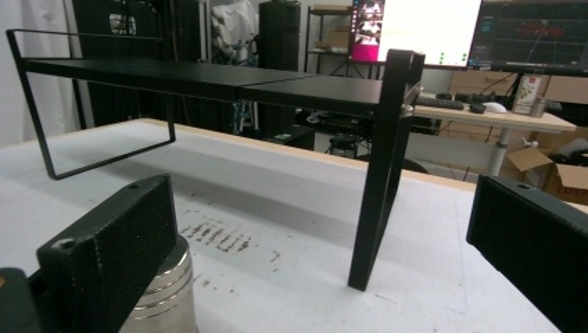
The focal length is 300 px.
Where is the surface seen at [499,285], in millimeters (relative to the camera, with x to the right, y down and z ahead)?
(176, 102, 255)

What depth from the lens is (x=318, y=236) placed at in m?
0.308

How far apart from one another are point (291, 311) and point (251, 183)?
218 millimetres

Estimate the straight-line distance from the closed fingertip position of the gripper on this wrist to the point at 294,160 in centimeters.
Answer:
39.3

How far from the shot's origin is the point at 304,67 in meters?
3.132

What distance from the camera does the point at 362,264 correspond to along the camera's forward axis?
0.758 ft

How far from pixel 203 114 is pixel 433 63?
4.702 feet

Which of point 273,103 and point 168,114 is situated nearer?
point 273,103

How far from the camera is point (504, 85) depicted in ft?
6.744

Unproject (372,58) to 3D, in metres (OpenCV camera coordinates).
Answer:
(0.421, -0.570, 1.610)

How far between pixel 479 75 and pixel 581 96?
574mm

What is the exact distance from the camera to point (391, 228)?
1.082ft

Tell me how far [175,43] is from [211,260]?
133.1 centimetres

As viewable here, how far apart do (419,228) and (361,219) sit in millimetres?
149

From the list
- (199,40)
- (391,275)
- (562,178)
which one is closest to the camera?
(391,275)

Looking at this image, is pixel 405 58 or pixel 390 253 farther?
pixel 390 253

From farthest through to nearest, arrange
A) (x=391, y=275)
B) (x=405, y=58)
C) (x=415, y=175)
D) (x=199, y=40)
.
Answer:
(x=199, y=40) → (x=415, y=175) → (x=391, y=275) → (x=405, y=58)

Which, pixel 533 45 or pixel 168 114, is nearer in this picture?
pixel 168 114

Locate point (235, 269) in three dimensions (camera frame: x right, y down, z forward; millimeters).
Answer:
(-50, 89, 256)

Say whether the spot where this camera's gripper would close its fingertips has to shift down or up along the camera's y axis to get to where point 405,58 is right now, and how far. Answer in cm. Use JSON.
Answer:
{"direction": "up", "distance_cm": 6.9}

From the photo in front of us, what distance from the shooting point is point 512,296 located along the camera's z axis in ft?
0.799

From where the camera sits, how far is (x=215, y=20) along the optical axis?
2.519 metres

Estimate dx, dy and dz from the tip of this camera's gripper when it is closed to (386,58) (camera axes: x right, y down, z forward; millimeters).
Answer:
(47, -70, 68)

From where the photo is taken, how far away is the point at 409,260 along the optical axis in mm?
280

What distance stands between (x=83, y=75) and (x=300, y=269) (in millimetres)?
294

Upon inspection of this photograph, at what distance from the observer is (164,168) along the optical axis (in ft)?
1.471

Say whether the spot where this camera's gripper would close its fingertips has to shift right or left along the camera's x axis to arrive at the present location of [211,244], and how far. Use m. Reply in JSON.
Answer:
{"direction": "left", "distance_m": 0.087}
